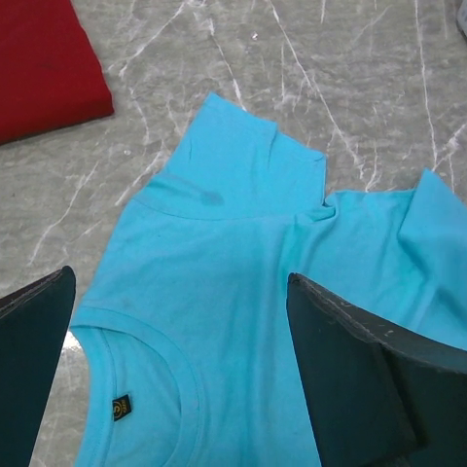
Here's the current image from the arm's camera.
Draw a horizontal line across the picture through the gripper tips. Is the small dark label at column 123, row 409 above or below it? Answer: The small dark label at column 123, row 409 appears below the gripper tips in the picture.
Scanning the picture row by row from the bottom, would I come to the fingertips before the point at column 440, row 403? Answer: No.
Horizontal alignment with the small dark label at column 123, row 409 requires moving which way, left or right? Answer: Pretty sure it's left.
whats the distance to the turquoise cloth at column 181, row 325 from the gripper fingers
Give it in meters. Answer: 0.219 m.
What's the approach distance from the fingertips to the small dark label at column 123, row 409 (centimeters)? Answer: Still 0.9 cm.
